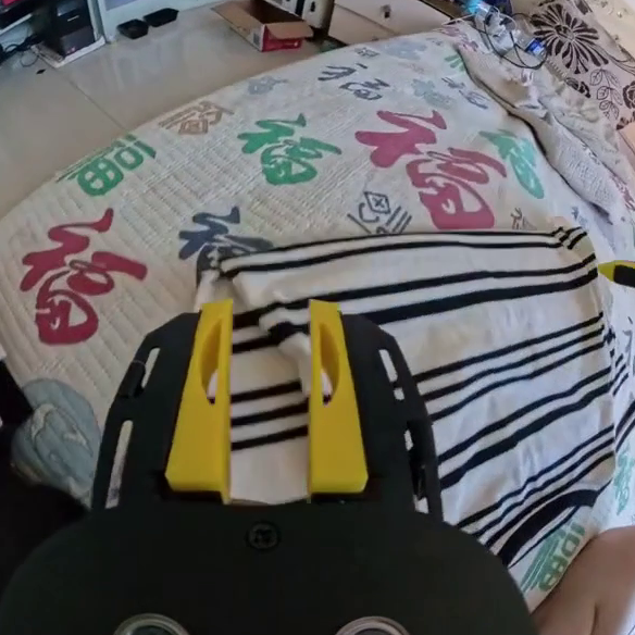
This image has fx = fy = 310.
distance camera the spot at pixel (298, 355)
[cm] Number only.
22
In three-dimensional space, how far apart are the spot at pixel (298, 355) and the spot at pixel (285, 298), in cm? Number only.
5
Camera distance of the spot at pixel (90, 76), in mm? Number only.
759
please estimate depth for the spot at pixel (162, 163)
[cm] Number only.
25
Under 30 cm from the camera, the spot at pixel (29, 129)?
Nope
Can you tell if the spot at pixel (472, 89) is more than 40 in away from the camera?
Nope
